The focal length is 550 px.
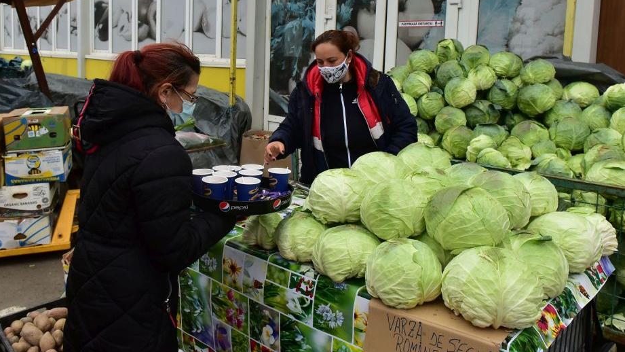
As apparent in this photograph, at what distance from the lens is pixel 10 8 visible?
17106mm

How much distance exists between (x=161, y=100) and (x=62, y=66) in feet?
44.3

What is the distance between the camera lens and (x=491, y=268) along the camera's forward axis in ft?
5.63

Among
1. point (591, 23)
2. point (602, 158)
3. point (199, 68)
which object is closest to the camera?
point (199, 68)

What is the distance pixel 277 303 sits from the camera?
2.18 meters

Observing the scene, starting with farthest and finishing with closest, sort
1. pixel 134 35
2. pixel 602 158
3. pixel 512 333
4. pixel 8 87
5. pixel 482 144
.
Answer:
pixel 134 35
pixel 8 87
pixel 482 144
pixel 602 158
pixel 512 333

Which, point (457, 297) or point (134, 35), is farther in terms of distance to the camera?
point (134, 35)

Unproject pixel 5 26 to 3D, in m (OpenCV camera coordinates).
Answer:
(-9.79, -4.77, 17.26)

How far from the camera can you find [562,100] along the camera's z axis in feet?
14.1

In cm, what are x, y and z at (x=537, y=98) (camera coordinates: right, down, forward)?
(172, -59, 420)

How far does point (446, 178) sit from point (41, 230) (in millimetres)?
4589

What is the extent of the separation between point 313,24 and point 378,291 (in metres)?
6.58

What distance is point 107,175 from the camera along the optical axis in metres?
1.92

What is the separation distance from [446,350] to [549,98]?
309 centimetres

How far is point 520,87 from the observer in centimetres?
446

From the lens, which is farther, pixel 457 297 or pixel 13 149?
pixel 13 149

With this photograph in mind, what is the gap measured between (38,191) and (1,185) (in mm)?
329

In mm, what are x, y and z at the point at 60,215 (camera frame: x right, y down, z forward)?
(-2763, 433, 6003)

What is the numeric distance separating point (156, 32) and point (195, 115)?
4321 mm

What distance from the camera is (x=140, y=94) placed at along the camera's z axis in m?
1.95

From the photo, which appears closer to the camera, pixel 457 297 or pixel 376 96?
pixel 457 297

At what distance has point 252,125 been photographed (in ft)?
28.7

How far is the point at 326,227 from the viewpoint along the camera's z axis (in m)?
2.26
